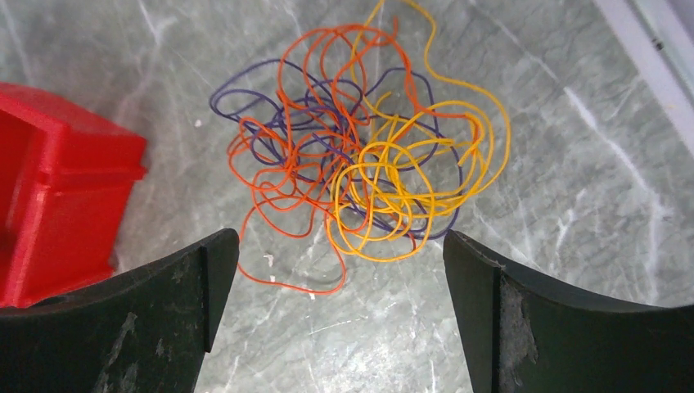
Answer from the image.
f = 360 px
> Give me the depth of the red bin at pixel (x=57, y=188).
about 207 millimetres
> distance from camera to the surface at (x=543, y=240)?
about 235 millimetres
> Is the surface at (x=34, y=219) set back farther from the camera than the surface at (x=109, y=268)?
no
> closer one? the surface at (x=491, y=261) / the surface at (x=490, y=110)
the surface at (x=491, y=261)
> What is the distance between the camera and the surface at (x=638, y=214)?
about 224 millimetres
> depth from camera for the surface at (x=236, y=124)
about 263 millimetres
